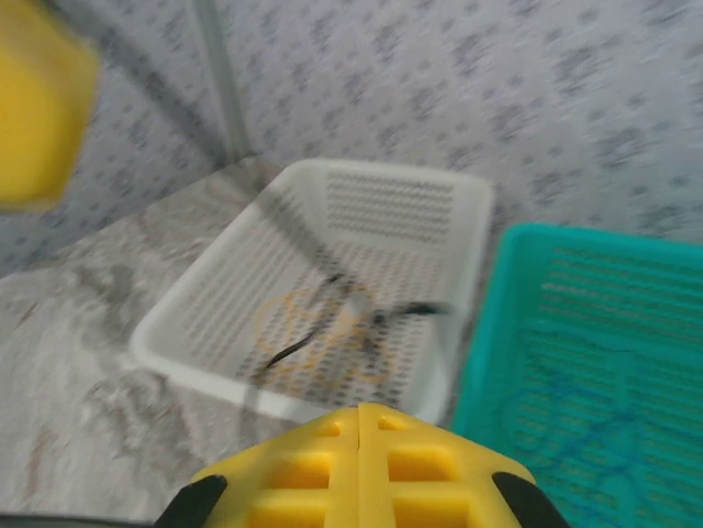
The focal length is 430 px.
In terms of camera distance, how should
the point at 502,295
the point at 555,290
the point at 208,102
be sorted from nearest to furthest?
the point at 502,295
the point at 555,290
the point at 208,102

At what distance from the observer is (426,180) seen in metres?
0.525

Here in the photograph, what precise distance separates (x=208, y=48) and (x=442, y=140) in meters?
0.473

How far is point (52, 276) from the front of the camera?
602 mm

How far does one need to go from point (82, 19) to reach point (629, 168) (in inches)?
28.83

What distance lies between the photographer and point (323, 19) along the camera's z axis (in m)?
0.579

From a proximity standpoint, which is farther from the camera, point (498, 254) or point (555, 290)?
point (555, 290)

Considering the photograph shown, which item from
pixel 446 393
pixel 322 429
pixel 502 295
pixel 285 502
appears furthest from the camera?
pixel 502 295

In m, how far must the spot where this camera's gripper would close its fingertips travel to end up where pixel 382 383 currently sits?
0.335

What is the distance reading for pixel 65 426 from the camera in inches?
16.44

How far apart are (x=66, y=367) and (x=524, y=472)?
54.1 cm

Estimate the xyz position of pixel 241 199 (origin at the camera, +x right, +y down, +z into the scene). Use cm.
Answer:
(-18.7, -10.8, 71.7)

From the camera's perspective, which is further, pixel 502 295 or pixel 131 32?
pixel 131 32

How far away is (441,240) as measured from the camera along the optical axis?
1.808ft

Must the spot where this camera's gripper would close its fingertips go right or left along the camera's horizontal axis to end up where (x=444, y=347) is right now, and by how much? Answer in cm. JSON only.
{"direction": "right", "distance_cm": 6.8}

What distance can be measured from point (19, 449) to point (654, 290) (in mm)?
620

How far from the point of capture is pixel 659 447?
0.352 meters

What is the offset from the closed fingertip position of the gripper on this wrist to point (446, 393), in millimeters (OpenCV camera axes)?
(63, 53, 201)

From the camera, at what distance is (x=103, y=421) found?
0.418 meters

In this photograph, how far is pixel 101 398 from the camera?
439mm

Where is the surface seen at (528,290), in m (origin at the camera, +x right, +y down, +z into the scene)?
(0.183, 0.027, 0.444)

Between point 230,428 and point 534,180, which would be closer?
point 230,428

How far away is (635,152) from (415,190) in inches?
9.14

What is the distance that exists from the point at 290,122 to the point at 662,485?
2.252 feet

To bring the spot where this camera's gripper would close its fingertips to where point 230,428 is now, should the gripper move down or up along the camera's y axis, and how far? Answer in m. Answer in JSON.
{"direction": "down", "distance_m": 0.119}

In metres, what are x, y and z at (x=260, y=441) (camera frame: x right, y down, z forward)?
(-0.084, 0.161, 0.389)

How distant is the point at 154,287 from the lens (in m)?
0.565
